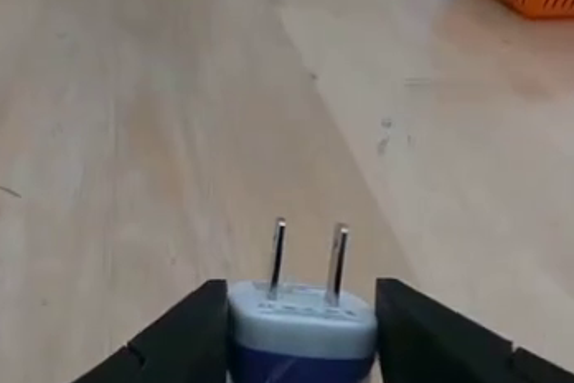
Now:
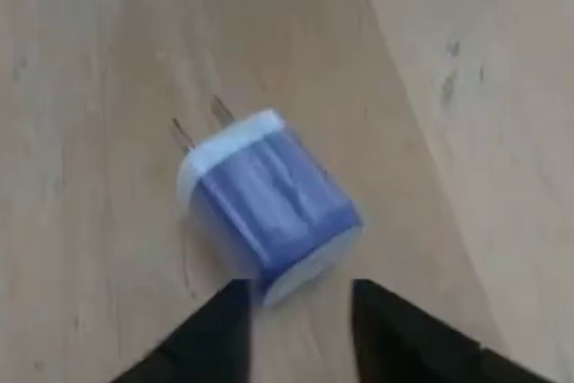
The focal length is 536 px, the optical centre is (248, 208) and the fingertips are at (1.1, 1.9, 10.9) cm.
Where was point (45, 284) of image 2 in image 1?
[58, 252]
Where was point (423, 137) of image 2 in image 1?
[362, 174]
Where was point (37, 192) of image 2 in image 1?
[59, 198]
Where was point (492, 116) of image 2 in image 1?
[418, 163]
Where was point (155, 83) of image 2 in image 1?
[156, 138]
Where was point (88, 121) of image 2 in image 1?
[103, 158]
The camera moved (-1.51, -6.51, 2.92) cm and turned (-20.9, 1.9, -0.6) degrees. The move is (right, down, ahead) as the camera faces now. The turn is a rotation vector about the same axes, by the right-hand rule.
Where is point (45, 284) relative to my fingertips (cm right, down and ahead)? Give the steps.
Match in image 1: (58, 252)
Lens distortion: small
With the camera's turn undone = (58, 252) rotated by (20.9, -1.9, 0.6) degrees = (30, 49)
Disparity in y = 49 − 284 = -235 px
Pixels from centre = 49 − 208 = -159 px
Depth = (focal length × move down − pixels from centre × move ahead) ÷ disparity = (536 × (-6.51) − (-159) × 2.92) ÷ (-235) = (-3489.36 − (-464.28)) ÷ (-235) = -3025.08 ÷ (-235) = 12.9 cm
Right of the camera = (x − centre x) × depth ÷ focal length = (45 − 248) × 12.9 ÷ 536 = -4.9 cm
Down from the camera = (y − centre y) × depth ÷ focal length = (284 − 208) × 12.9 ÷ 536 = 1.8 cm
From the fingertips = (right, down, depth) − fingertips = (-4.9, 1.8, 12.9) − (1.1, 1.9, 10.9) = (-6.0, -0.1, 2.0) cm
Is that point where the fingertips would close? no
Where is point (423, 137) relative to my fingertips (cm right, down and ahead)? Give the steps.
Match in image 1: (362, 174)
Lens distortion: small
With the camera's turn undone = (362, 174) rotated by (20.9, -1.9, 0.6) degrees = (355, -34)
Disparity in y = -34 − 137 = -171 px
Pixels from centre = -34 − 208 = -242 px
Depth = (focal length × move down − pixels from centre × move ahead) ÷ disparity = (536 × (-6.51) − (-242) × 2.92) ÷ (-171) = (-3489.36 − (-706.64)) ÷ (-171) = -2782.72 ÷ (-171) = 16.3 cm
Right of the camera = (x − centre x) × depth ÷ focal length = (423 − 248) × 16.3 ÷ 536 = 5.3 cm
Down from the camera = (y − centre y) × depth ÷ focal length = (137 − 208) × 16.3 ÷ 536 = -2.2 cm
From the fingertips = (right, down, depth) − fingertips = (5.3, -2.2, 16.3) − (1.1, 1.9, 10.9) = (4.2, -4.1, 5.4) cm
Is that point where the fingertips would close? no
